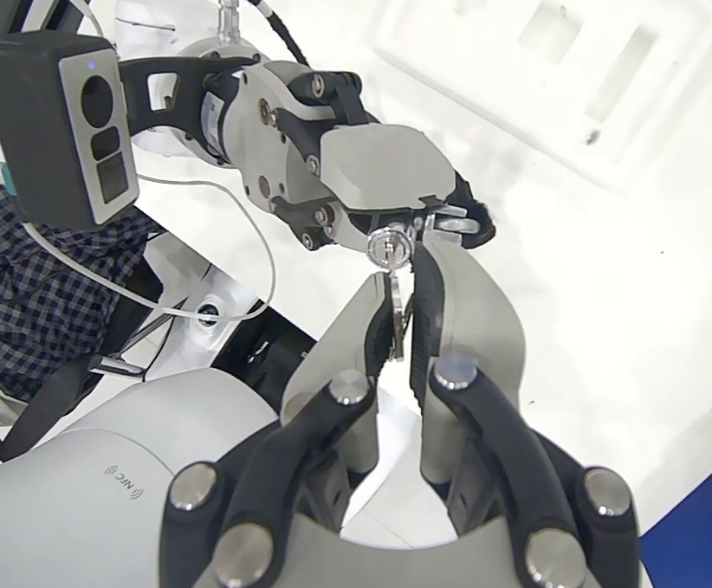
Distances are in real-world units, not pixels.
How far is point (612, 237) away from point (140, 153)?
61.0cm

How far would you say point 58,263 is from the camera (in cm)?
73.7

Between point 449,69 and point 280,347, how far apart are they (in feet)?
2.368

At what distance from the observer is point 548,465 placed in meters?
0.066

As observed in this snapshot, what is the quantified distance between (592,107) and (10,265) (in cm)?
87.3

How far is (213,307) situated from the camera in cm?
89.7

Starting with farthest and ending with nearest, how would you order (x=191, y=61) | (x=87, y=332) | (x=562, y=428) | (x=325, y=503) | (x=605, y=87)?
(x=87, y=332), (x=562, y=428), (x=605, y=87), (x=191, y=61), (x=325, y=503)

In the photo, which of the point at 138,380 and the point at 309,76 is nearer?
the point at 309,76

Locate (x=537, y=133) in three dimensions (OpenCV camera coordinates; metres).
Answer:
(0.188, -0.168, 0.404)

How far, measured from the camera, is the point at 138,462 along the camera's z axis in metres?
0.416

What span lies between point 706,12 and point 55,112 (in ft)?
1.727

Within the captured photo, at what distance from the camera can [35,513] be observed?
0.342 meters

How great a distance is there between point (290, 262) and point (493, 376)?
0.482 meters

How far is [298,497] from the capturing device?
6.8 centimetres

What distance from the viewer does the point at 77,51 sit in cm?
14.7

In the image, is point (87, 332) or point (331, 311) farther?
point (87, 332)

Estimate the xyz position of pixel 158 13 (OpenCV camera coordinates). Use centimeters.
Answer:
(-12.7, -17.8, 26.4)

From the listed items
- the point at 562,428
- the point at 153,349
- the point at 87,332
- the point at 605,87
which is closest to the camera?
the point at 605,87

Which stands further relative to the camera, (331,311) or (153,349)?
(153,349)

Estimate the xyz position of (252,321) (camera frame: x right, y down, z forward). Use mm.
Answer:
(-222, 61, 924)

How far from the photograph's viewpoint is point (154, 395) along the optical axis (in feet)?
1.630

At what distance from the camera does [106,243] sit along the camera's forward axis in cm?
74.1

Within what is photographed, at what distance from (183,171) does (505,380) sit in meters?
0.574
